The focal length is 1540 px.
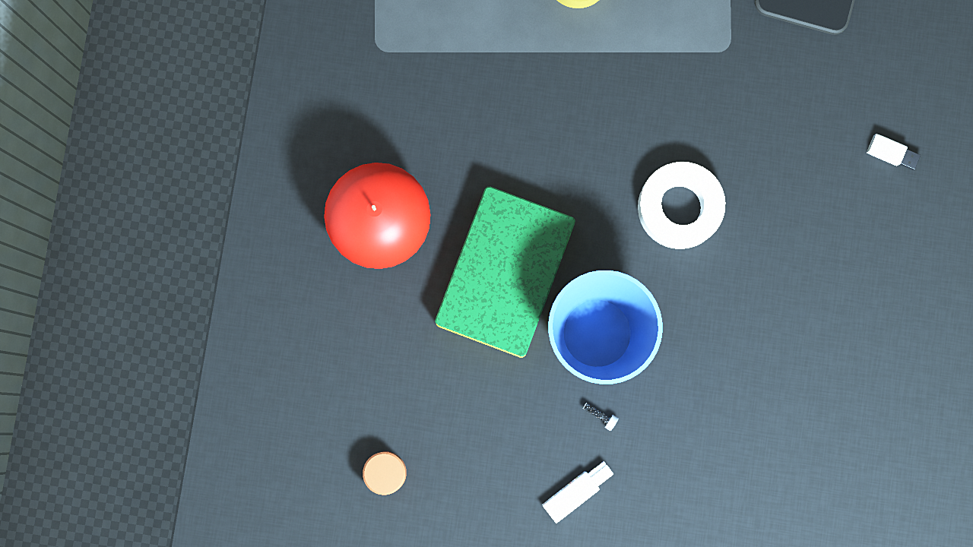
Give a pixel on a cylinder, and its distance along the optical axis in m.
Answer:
(384, 472), 1.120 m

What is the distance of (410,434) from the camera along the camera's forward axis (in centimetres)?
114.5

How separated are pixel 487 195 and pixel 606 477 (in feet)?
0.739

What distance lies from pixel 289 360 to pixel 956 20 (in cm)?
56.9

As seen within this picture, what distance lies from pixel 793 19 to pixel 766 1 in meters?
0.025

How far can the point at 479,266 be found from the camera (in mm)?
1133

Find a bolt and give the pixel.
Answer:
[602, 416]

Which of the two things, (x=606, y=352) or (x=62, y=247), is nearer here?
(x=606, y=352)

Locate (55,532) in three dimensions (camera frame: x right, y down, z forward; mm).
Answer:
(-498, 300, 1784)

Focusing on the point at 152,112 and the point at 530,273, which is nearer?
the point at 530,273

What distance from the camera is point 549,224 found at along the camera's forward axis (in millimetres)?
1136

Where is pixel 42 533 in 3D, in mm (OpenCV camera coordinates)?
(-513, 301, 1784)

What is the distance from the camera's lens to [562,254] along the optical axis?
3.723 ft

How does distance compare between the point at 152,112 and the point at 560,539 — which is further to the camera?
the point at 152,112

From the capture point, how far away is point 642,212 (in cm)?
114.3

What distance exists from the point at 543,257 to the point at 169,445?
0.806 meters

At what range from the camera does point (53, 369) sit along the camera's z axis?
1803 mm

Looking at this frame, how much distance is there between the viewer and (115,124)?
1832 mm

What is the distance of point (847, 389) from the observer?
3.775 ft
